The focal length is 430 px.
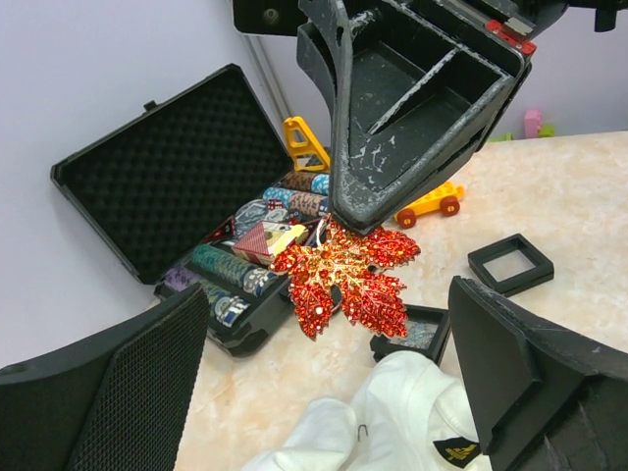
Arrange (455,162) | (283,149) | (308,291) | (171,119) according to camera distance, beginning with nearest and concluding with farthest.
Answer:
(308,291) → (455,162) → (171,119) → (283,149)

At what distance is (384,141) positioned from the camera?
148 mm

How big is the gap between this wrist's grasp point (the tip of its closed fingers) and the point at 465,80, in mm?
93

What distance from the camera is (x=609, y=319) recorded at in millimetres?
394

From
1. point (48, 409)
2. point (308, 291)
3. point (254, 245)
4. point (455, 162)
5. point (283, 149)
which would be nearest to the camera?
point (48, 409)

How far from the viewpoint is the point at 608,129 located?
0.684 metres

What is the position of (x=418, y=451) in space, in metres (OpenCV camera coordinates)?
(0.078, 0.161, 0.310)

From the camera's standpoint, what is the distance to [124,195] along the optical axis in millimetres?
612

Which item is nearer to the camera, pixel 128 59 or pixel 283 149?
pixel 128 59

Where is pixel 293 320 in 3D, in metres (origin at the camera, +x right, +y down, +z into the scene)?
(-0.026, 0.111, 0.557)

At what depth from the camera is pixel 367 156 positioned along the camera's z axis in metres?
0.144

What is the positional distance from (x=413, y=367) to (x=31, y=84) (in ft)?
1.904

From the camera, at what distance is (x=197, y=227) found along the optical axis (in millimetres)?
680

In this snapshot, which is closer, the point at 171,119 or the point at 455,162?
the point at 455,162

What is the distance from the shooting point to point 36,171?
568mm

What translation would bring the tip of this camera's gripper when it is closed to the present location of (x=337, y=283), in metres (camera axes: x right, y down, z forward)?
(0.000, -0.005, -0.019)

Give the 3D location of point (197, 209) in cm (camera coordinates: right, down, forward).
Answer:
(-18.2, -4.1, 67.7)

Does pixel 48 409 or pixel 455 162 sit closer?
pixel 48 409

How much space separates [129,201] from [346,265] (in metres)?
0.561

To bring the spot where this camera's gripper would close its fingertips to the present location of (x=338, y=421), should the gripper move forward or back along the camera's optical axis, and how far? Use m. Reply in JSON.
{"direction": "forward", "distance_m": 0.151}

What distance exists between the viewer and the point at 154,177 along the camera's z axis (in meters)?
0.636

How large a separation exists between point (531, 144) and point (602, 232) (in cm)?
23.8

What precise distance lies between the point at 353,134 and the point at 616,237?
1.509ft

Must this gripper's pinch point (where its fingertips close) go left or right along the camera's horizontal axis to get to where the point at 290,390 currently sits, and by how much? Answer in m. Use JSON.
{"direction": "left", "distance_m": 0.032}

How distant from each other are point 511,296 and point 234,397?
0.335 meters

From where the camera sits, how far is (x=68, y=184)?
0.572 meters

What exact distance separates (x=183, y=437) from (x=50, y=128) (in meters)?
0.435
